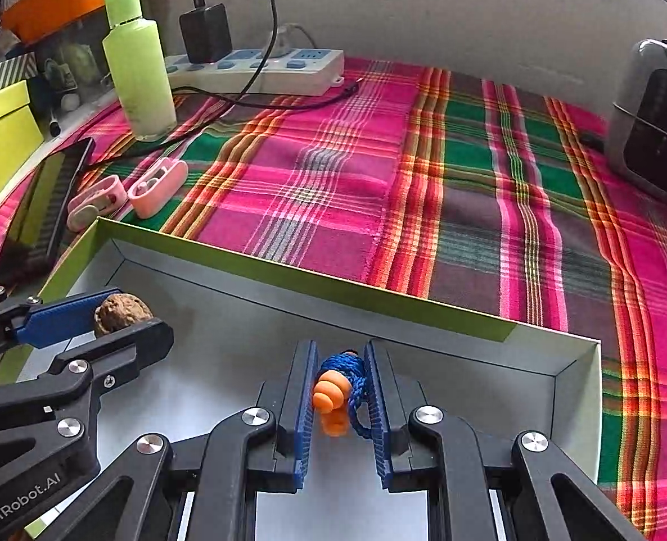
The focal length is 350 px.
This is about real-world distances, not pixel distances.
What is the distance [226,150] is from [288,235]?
10.0cm

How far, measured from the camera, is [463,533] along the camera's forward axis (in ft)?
0.143

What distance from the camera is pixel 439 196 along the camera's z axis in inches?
7.79

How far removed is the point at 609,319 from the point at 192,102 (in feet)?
1.283

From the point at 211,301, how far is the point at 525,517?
151 mm

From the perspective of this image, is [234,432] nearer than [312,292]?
Yes

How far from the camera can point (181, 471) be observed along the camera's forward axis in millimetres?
63

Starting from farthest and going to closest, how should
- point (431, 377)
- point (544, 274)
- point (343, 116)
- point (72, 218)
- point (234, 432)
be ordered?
point (343, 116)
point (72, 218)
point (544, 274)
point (431, 377)
point (234, 432)

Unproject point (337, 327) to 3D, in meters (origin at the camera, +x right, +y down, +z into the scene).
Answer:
(0.002, 0.025, 0.149)

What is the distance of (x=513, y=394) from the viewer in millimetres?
124

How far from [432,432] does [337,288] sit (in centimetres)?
6.7

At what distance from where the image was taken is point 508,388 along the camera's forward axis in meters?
0.126

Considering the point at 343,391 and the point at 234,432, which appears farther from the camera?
the point at 343,391

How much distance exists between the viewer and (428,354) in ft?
0.454

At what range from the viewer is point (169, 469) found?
63 mm

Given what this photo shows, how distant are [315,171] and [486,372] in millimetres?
155

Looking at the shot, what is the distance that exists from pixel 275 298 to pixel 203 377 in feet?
0.156

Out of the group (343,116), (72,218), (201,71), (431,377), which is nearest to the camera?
(431,377)

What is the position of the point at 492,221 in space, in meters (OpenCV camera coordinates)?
(0.092, -0.028, 0.184)

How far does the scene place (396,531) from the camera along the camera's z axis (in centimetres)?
9.7

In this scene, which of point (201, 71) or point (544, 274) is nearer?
point (544, 274)

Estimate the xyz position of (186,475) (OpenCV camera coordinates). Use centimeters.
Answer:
(-3.3, 4.7, 6.4)

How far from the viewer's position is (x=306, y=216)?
19.2 cm
